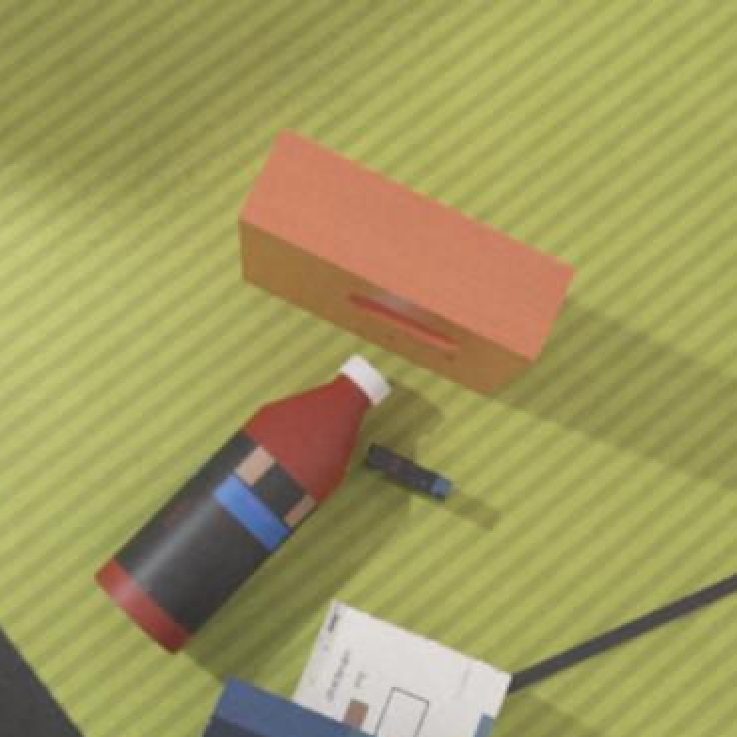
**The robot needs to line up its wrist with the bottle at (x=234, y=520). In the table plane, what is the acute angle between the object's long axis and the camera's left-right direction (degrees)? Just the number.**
46

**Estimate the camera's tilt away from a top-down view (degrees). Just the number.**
10

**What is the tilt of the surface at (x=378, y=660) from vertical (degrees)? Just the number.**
90

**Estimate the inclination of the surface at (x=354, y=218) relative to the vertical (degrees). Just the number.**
90

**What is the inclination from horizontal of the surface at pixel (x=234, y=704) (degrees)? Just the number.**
15

